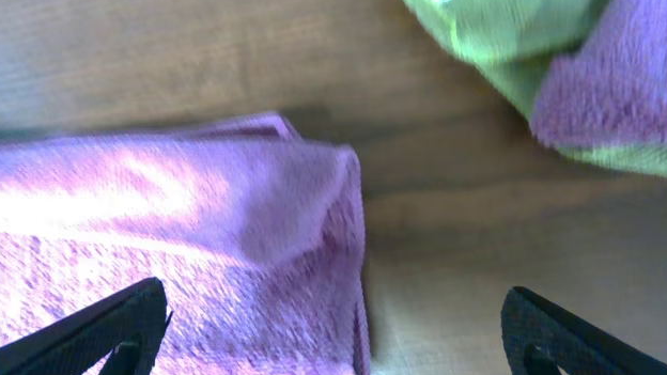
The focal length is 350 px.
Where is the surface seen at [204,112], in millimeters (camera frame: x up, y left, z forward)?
(37, 64, 172)

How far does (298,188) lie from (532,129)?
0.295 feet

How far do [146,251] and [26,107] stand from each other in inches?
4.52

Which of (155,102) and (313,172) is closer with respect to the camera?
(313,172)

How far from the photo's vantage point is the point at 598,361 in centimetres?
6.3

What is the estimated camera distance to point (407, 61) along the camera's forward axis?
6.30 inches

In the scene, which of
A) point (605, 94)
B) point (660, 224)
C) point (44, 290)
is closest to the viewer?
point (605, 94)

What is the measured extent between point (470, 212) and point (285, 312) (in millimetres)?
89

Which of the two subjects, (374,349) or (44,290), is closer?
(374,349)

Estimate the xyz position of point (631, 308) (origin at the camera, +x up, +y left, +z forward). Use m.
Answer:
(-0.046, -0.113, 0.131)

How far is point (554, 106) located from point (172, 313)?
17.4cm

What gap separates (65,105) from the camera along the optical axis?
0.186 metres

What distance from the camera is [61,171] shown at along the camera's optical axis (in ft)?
0.523

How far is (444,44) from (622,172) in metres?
0.089

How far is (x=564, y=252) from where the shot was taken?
13.8 centimetres

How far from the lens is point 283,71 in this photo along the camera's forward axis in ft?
0.554

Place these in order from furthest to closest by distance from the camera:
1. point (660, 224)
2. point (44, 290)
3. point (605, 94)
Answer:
point (44, 290)
point (660, 224)
point (605, 94)

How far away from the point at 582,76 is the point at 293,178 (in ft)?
0.349

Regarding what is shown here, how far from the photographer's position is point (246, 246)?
0.448ft

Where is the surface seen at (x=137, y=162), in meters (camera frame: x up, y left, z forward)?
(0.011, 0.086, 0.151)

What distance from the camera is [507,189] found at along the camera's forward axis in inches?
5.69

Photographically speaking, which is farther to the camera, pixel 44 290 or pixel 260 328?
pixel 44 290

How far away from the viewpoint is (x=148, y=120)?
0.176 meters
